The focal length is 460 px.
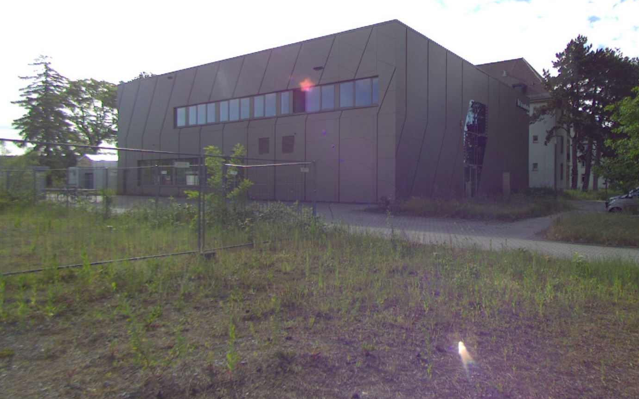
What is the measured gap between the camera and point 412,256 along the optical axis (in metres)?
9.02

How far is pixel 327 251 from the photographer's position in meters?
8.27

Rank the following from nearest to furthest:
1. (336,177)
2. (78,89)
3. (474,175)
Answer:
(336,177) → (474,175) → (78,89)

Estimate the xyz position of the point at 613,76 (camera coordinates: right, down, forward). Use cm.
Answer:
(3229, -1300, 4771)

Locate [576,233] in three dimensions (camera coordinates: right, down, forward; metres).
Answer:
(6.71, 0.85, 11.53)

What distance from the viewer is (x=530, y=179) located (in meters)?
45.7

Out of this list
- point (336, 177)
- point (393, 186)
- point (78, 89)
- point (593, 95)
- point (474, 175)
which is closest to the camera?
point (393, 186)

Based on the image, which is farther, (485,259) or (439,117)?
(439,117)

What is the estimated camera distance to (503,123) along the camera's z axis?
39075 millimetres

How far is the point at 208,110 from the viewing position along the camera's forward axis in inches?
1529

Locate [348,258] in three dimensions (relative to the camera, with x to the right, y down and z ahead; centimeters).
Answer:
(51, 99, 797)

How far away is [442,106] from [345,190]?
870 centimetres

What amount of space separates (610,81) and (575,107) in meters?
4.20

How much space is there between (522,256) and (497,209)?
1085 centimetres

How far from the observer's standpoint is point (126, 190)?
143 ft

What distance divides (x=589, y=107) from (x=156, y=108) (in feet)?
167

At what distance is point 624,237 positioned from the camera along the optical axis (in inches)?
433

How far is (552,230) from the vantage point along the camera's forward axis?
12250 millimetres

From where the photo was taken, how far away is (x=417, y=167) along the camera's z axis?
26915mm

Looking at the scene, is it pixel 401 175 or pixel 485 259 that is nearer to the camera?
pixel 485 259

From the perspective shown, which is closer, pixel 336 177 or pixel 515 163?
pixel 336 177

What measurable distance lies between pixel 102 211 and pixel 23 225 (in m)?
3.99

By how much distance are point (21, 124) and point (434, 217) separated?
8180 cm
